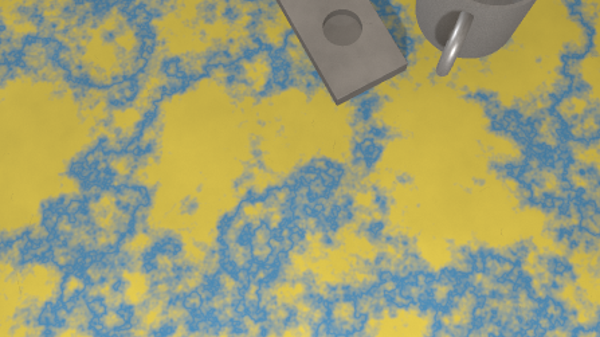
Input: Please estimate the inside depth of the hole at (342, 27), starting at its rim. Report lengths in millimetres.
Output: 10
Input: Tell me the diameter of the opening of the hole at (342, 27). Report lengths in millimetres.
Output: 31
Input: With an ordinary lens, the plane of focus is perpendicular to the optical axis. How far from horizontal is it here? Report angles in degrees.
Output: 12
